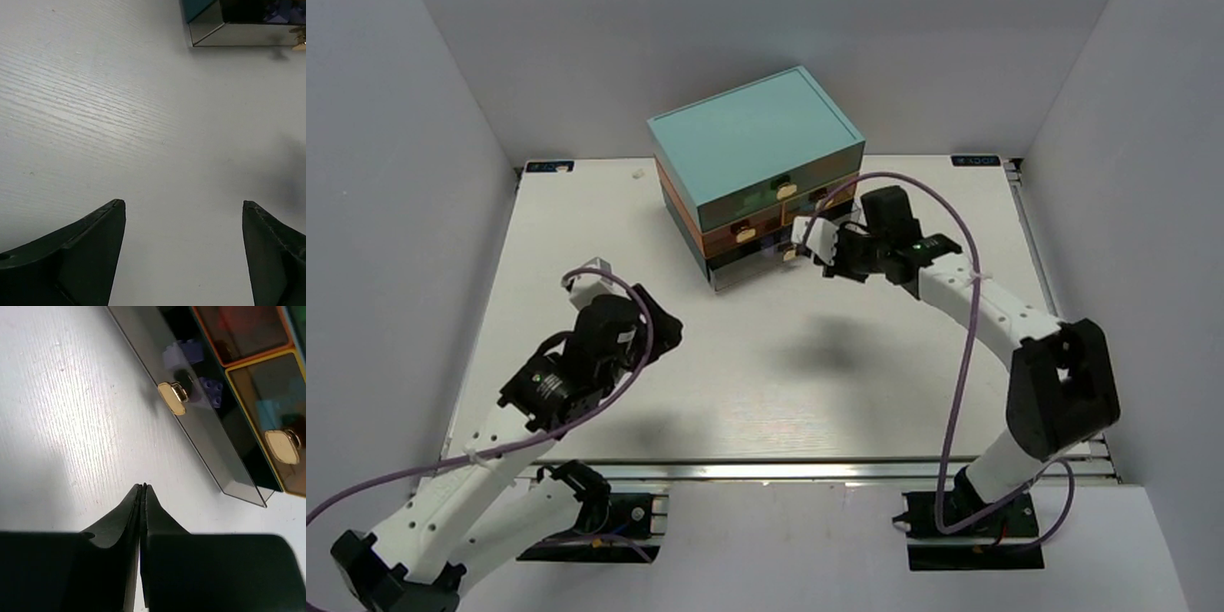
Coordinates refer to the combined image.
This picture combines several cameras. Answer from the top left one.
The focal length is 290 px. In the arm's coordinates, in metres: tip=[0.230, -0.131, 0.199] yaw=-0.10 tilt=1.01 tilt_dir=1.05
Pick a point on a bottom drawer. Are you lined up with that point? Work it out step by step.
Bottom drawer: at (287, 28)
Spot straight below the gripper: (94, 190)
Error right in the image: about 0.209 m
Error up in the image: about 0.196 m
Image right, in the arm's axes = (cos(yaw), sin(yaw)) = (cos(-0.10), sin(-0.10)) = (0.995, -0.100)
Image up, in the arm's axes = (-sin(yaw), cos(yaw)) = (0.100, 0.995)
Move = error right * image right + error up * image up = 0.209 * (0.995, -0.100) + 0.196 * (0.100, 0.995) = (0.228, 0.174) m
New position = tip + move = (0.230, -0.131) + (0.228, 0.174) = (0.458, 0.043) m
Distance to move = sqrt(0.228^2 + 0.174^2) = 0.287 m
Lined up (within 0.02 m)? 0.287 >= 0.02, so no
